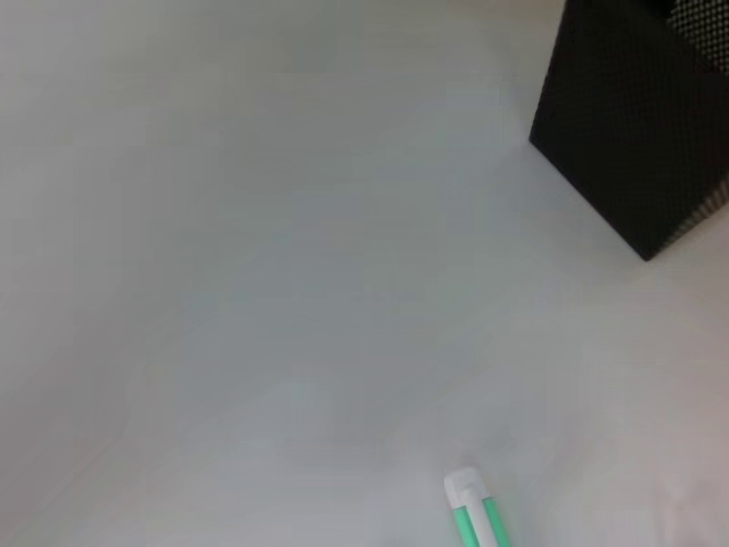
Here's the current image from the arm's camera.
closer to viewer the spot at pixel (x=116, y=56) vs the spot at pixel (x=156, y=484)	the spot at pixel (x=156, y=484)
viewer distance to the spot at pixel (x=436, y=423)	0.26 metres
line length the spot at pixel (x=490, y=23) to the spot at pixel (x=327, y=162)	0.10 metres
